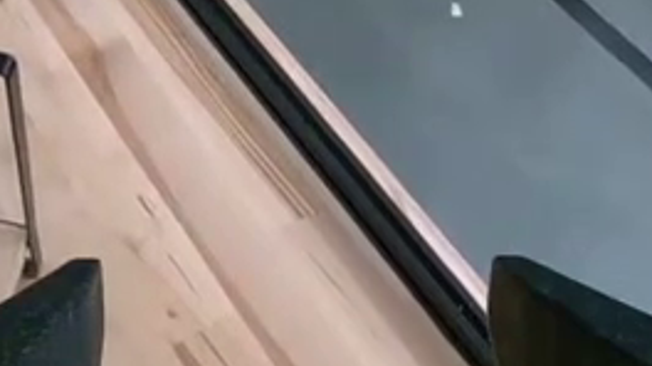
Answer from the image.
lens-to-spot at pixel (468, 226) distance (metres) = 1.56
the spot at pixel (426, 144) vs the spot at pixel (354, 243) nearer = spot at pixel (354, 243)
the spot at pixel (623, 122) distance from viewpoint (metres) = 1.79
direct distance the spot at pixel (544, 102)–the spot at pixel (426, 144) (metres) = 0.31
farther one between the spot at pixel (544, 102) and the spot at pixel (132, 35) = spot at pixel (544, 102)
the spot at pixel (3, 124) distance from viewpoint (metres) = 0.50
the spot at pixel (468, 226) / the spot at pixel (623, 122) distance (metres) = 0.47
